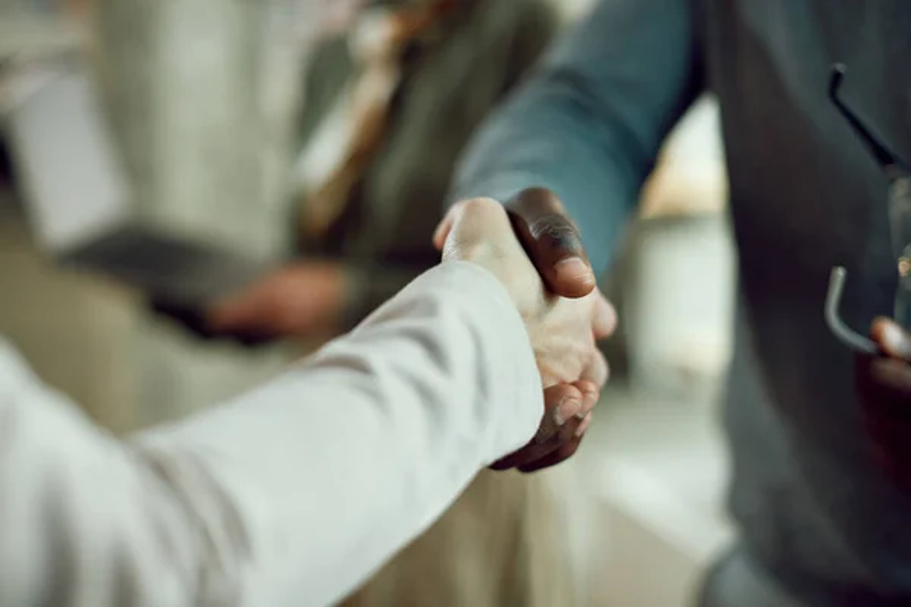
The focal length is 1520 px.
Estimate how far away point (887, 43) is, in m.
0.913
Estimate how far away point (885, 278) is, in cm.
93.6
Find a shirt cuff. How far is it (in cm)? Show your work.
Position in the image: (495, 351)
Edge pixels: (460, 261), (529, 439)
Size in pixels = √((529 - 460)² + (439 - 261)²) = 191 px
Actual size ≈ 9.5 cm
Depth = focal length × actual size / size in pixels = 1520 × 9.5 / 191 = 75.6 cm
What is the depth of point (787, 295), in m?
1.062
